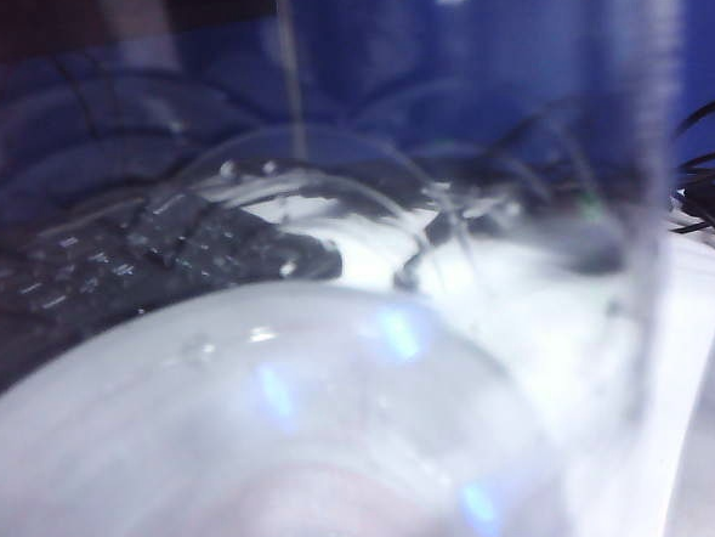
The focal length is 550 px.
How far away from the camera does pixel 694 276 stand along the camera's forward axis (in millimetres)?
307

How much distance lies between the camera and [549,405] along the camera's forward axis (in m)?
0.321

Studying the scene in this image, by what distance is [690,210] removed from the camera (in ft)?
1.210

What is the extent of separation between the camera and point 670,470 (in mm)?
195

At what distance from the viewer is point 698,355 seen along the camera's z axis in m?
0.248

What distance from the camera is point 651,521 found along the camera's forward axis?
0.586 ft

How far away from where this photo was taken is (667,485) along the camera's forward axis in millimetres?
190

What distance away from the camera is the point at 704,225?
34.4cm
